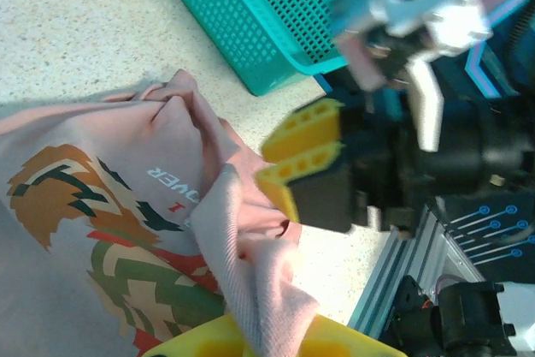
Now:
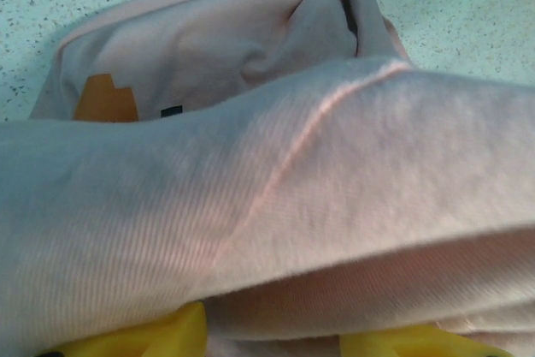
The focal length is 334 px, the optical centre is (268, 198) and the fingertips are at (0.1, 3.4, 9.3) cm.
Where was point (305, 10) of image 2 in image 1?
[165, 118]
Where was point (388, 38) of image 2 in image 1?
[224, 130]
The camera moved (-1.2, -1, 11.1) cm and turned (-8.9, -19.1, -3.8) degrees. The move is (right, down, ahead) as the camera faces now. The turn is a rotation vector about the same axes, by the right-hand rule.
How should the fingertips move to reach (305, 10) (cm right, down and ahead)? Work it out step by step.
Match in image 1: (165, 118)
Lens distortion: small
Corrected for the turn = (165, 118) rotated by (8.9, 19.1, 3.8) degrees = (285, 62)
Disparity in y = 62 − 10 = 52 px
Pixels from centre = 62 − 198 = -136 px
Depth = (focal length × move down − pixels from centre × move ahead) / disparity = (334 × (-1) − (-136) × 11.1) / 52 = (-334 − (-1509.6)) / 52 = 1175.6 / 52 = 22.6 cm
Right of the camera = (x − centre x) × depth / focal length = (305 − 268) × 22.6 / 334 = 2.5 cm
Down from the camera = (y − centre y) × depth / focal length = (10 − 198) × 22.6 / 334 = -12.7 cm
Offset = (right, down, depth) − fingertips = (2.5, -12.7, 22.6) − (0.1, 3.4, 9.3) = (2.4, -16.1, 13.3) cm
Between the fingers? no
